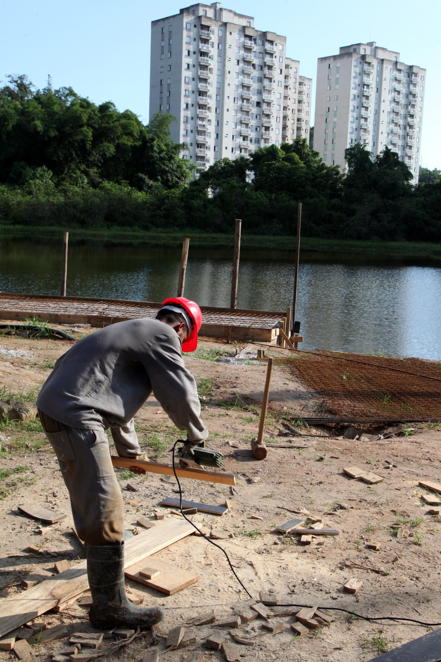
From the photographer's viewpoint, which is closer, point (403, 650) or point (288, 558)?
point (403, 650)

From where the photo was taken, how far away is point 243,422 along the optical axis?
6.23 meters

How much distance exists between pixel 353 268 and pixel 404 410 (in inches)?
1072

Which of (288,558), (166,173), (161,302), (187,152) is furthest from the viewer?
(187,152)

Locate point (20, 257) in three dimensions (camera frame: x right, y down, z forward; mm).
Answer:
(-10269, -3771, 29234)

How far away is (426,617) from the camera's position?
9.48 ft

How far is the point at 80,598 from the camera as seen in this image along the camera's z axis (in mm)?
2906

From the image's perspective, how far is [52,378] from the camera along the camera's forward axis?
8.41ft

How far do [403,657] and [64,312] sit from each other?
11742 millimetres

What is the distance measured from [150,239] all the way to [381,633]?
41.7 metres

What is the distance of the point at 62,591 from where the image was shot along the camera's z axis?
9.35ft

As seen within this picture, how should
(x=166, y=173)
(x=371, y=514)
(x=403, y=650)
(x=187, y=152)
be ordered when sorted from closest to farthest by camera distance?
(x=403, y=650) < (x=371, y=514) < (x=166, y=173) < (x=187, y=152)

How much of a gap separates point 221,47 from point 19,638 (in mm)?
79000

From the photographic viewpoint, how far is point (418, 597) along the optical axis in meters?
3.06

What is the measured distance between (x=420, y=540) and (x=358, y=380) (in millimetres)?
4865

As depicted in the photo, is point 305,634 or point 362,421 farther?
point 362,421

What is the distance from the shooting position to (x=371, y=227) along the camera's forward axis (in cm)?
4916

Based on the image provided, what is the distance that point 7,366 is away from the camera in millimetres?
7480

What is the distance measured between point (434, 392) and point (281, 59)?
81.2 m

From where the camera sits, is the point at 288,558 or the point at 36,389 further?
the point at 36,389

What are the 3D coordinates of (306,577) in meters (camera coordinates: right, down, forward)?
(0.49, 1.39, 3.21)

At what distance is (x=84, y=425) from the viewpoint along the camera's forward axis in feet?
8.05

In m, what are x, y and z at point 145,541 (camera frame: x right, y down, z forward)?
(-0.45, 1.25, 3.38)
